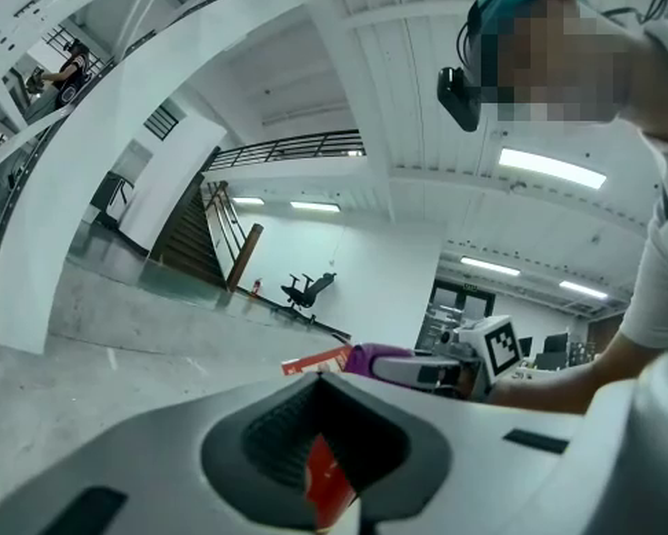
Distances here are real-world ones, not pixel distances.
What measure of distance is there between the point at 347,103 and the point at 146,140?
5.667 meters

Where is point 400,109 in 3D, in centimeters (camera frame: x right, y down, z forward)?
(78.0, -180.5, 199.2)

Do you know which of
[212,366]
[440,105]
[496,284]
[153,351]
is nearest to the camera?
[153,351]

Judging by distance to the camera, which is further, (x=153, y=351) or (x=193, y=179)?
(x=193, y=179)

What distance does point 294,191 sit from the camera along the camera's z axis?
175.38 inches

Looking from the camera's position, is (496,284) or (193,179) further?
(496,284)

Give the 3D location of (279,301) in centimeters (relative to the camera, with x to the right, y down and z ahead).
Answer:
(-113.5, 72.4, 420.5)

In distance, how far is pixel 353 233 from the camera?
426.0cm

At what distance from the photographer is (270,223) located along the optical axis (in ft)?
16.752

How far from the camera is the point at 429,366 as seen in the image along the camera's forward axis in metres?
0.207

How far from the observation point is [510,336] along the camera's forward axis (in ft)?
0.678

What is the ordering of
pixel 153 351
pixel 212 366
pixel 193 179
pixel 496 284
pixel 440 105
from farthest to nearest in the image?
1. pixel 496 284
2. pixel 193 179
3. pixel 440 105
4. pixel 212 366
5. pixel 153 351

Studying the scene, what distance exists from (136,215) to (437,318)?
7091 mm

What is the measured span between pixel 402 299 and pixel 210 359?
313.6 centimetres

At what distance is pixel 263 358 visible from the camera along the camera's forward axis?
1.494 meters

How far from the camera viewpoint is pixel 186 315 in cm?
90.1

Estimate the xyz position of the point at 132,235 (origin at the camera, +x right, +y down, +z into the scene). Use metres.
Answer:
(-2.866, -0.465, 2.198)

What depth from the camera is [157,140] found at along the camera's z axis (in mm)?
4033

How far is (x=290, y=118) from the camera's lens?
6.040 m

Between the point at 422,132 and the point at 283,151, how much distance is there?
3345mm

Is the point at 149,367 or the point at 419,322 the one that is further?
the point at 419,322

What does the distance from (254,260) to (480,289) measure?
20.034ft

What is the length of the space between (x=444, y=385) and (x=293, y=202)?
176.96 inches
